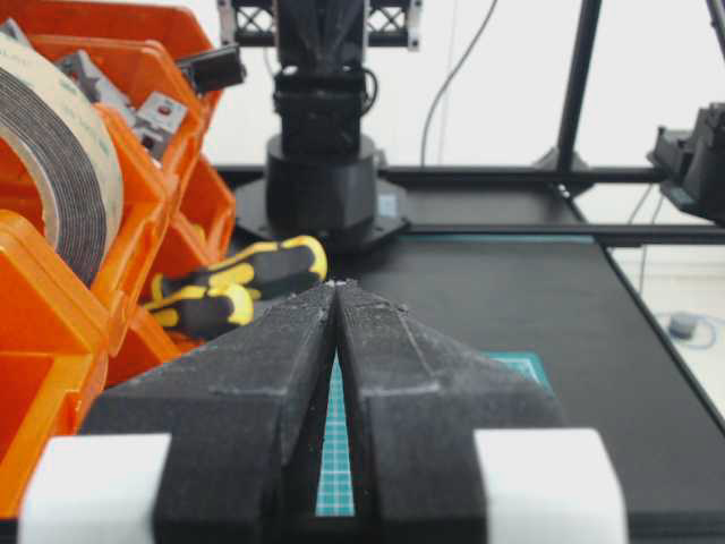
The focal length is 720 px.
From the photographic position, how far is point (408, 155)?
185.3cm

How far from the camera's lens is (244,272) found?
397 mm

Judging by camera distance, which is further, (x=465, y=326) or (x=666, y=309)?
(x=666, y=309)

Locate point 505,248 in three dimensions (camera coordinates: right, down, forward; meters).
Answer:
(0.174, -0.020, 0.797)

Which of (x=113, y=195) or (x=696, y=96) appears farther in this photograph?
(x=696, y=96)

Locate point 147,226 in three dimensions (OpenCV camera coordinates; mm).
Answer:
(-81, -17, 291)

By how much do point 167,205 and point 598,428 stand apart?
0.250 m

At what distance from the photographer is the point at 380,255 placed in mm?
779

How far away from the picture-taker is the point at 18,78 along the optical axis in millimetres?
222

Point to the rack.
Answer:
(45,317)

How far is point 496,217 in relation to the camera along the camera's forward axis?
34.11 inches

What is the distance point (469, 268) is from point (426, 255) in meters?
0.049

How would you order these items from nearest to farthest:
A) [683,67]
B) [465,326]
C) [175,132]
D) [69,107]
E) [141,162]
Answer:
[69,107] < [141,162] < [175,132] < [465,326] < [683,67]

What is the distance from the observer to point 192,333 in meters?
0.372

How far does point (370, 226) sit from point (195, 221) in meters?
0.319

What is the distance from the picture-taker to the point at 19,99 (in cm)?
22.5

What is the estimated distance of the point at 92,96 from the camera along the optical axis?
353 mm

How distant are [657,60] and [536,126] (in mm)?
349
